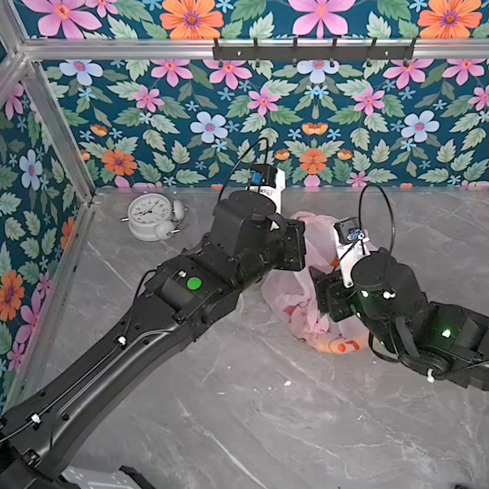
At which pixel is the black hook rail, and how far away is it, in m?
(295, 53), 0.939 m
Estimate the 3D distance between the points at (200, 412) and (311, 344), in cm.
24.3
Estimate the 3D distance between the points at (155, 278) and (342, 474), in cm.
53.0
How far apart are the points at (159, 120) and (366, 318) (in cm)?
74.2
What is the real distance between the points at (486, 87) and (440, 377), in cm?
75.9
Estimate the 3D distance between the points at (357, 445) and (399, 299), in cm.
43.8
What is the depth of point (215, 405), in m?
0.890
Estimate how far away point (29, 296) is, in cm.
102.5
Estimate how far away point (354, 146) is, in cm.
116.7
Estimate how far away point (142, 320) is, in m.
0.476
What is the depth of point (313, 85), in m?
1.041
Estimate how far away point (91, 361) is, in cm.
44.9
